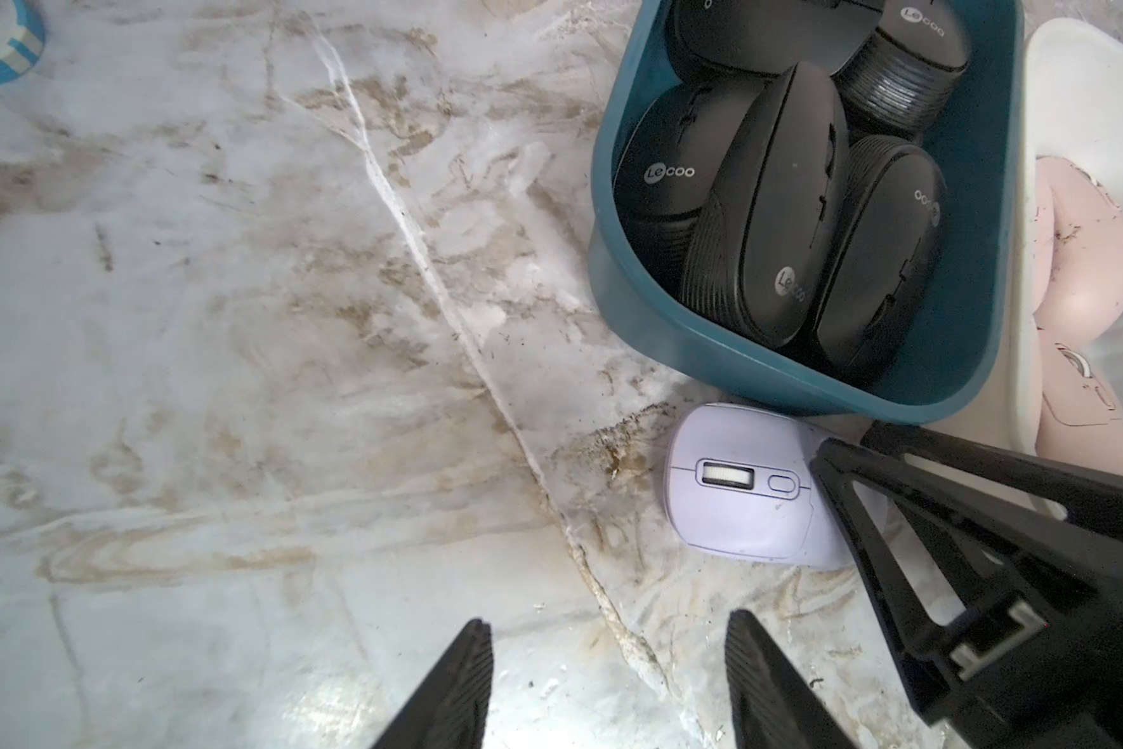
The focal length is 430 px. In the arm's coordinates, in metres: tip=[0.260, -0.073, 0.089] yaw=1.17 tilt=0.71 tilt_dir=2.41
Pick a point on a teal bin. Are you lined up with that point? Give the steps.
Teal bin: at (936, 374)
Going straight down, the gripper lands at: (548, 572)
Offset right in the image ≈ 0.147 m
Offset up in the image ≈ 0.071 m
Image right, in the arm's axes = (cos(yaw), sin(yaw)) = (cos(1.17), sin(1.17)) = (0.390, 0.921)
Image up, in the arm's axes = (-sin(yaw), cos(yaw)) = (-0.921, 0.390)
Move = offset right × image right + offset up × image up = 0.147 × (0.390, 0.921) + 0.071 × (-0.921, 0.390) = (-0.008, 0.163) m
Goal = tip + move = (0.260, -0.073) + (-0.008, 0.163) = (0.252, 0.090) m
Length of the move = √((-0.008)² + 0.163²) = 0.163 m
Lined up (within 0.02 m)? 0.163 ≥ 0.02, so no
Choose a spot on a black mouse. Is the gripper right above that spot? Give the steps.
Black mouse: at (763, 231)
Going straight down, the gripper lands at: (548, 572)
Offset right in the image ≈ 0.056 m
Offset up in the image ≈ 0.105 m
Image right, in the arm's axes = (cos(yaw), sin(yaw)) = (cos(1.17), sin(1.17)) = (0.390, 0.921)
Image up, in the arm's axes = (-sin(yaw), cos(yaw)) = (-0.921, 0.390)
Move = offset right × image right + offset up × image up = 0.056 × (0.390, 0.921) + 0.105 × (-0.921, 0.390) = (-0.075, 0.093) m
Goal = tip + move = (0.260, -0.073) + (-0.075, 0.093) = (0.185, 0.020) m
Length of the move = √((-0.075)² + 0.093²) = 0.119 m
Lined up (within 0.02 m)? 0.119 ≥ 0.02, so no
